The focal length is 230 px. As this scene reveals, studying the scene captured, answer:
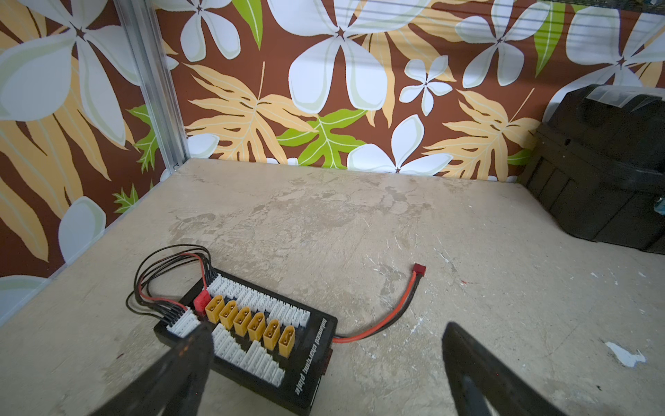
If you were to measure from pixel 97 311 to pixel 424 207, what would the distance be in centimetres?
42.1

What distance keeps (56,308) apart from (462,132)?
634mm

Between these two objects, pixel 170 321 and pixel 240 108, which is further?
pixel 240 108

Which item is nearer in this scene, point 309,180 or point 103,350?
point 103,350

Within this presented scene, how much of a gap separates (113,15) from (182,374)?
0.489 metres

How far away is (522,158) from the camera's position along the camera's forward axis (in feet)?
1.694

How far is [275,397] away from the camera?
0.163m

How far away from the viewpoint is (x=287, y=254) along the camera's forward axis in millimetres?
287

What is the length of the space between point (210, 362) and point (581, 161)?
1.665ft

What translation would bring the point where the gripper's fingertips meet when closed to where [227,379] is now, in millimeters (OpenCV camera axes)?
(-79, 76, 84)

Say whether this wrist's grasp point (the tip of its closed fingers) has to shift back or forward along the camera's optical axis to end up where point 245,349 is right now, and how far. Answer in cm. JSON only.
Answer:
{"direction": "forward", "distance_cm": 8.7}

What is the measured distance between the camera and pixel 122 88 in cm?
36.7

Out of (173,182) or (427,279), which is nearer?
(427,279)

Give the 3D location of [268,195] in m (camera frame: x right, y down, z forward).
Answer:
(-0.101, -0.014, 0.383)

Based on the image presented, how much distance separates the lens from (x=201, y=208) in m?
0.343

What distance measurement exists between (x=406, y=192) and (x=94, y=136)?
484mm

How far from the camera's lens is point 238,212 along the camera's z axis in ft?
1.123

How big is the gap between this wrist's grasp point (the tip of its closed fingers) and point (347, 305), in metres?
0.151

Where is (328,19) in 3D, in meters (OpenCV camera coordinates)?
(-0.002, -0.286, 0.386)

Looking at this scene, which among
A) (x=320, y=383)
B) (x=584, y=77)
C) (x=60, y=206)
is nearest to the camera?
(x=320, y=383)

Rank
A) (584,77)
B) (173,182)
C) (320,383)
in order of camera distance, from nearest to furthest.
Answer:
1. (320,383)
2. (173,182)
3. (584,77)

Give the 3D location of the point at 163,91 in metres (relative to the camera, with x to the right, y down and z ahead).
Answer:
(-0.300, -0.190, 0.419)

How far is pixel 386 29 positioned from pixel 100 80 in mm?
439

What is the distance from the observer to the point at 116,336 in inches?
7.75

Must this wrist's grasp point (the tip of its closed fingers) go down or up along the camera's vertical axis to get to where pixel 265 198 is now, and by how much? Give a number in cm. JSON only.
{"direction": "up", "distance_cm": 5.9}

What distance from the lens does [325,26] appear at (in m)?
0.390

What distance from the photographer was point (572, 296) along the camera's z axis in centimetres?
27.1
